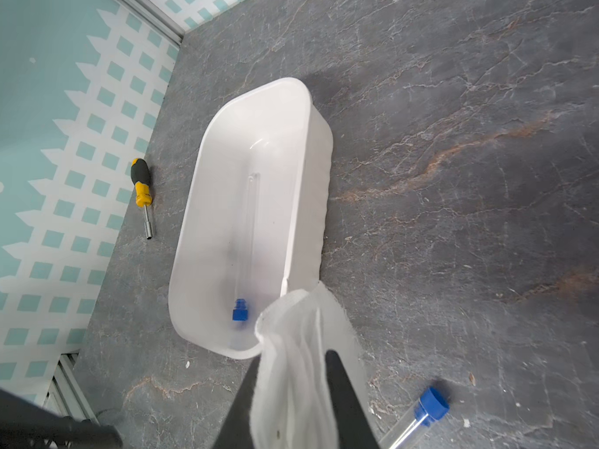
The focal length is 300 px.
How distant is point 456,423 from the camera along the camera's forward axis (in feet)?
0.66

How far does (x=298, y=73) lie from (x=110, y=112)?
0.50m

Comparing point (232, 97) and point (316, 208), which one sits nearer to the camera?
point (316, 208)

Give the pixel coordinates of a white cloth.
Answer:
[289,329]

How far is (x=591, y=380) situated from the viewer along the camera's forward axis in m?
0.17

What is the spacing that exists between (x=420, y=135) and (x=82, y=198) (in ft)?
2.22

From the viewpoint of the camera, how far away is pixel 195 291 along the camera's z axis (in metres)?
0.33

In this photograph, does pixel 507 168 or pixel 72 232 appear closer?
pixel 507 168

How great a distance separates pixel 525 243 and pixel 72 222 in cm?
75.2

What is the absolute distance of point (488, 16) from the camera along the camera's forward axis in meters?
0.25

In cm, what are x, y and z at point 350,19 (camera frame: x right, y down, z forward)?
(6.1, -23.0, 34.5)

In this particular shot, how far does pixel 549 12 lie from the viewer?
221mm

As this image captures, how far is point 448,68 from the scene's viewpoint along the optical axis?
259mm

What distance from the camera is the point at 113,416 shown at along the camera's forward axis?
1.460 feet

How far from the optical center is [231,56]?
1.645ft

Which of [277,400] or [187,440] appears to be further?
[187,440]

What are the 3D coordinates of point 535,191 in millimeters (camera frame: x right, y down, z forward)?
(159, -21, 203)

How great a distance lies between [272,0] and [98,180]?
50.4 cm
